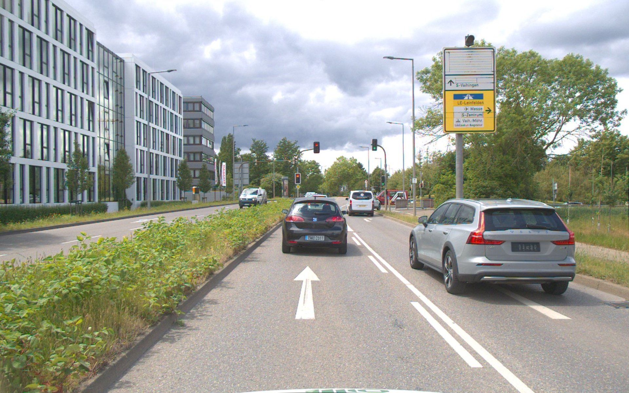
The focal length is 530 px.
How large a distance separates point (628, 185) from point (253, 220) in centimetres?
2316

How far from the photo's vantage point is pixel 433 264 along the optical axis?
9809 millimetres

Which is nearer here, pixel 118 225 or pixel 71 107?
pixel 118 225

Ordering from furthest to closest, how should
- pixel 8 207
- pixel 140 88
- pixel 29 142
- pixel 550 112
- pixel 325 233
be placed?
1. pixel 140 88
2. pixel 29 142
3. pixel 8 207
4. pixel 550 112
5. pixel 325 233

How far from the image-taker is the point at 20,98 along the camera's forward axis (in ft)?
137

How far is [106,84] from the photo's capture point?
63.2m

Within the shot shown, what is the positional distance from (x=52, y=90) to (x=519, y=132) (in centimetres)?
3918

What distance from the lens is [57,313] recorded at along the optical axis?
4.49m

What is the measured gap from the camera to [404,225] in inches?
1074

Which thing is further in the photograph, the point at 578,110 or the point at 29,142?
the point at 29,142

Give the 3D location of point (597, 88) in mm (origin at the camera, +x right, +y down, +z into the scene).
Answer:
(20913, -7497, 39832)

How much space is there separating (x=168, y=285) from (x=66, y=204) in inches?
1892

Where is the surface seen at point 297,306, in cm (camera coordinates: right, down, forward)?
(-30, 147, 724)

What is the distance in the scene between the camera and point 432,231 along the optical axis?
33.0 feet

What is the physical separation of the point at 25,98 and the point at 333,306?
43535 millimetres

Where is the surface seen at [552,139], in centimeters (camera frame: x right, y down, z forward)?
(1766, -391, 4006)

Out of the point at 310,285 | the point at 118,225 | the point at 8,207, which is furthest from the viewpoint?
the point at 8,207

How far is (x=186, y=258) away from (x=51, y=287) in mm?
3799

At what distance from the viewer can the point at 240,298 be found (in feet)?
25.5

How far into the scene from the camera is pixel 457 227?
28.0 ft

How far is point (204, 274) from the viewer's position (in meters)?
7.51

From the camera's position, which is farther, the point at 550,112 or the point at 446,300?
the point at 550,112

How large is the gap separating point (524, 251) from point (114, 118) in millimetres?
68198
